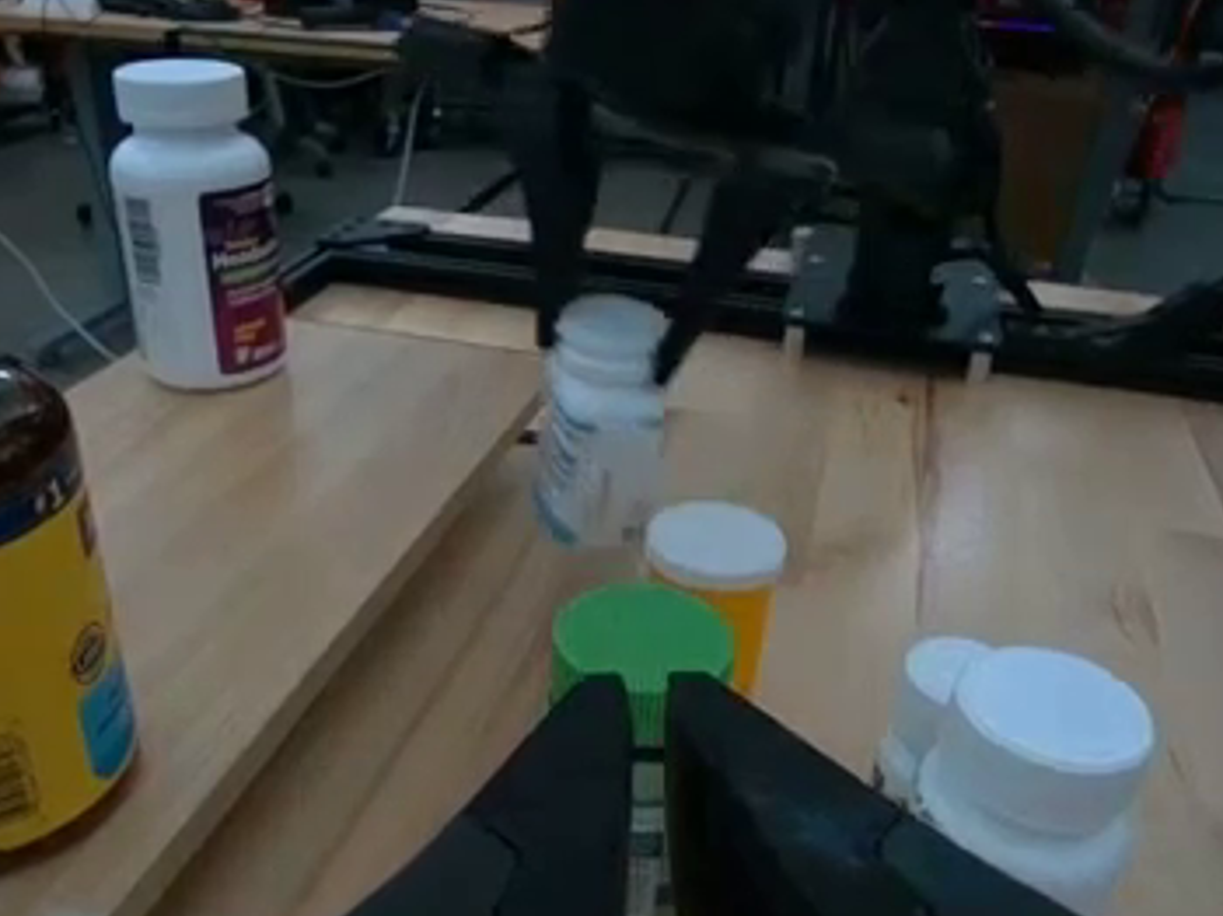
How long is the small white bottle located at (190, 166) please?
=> 13 cm
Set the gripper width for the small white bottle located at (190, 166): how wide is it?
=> 6 cm
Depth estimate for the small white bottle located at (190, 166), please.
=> 45 cm
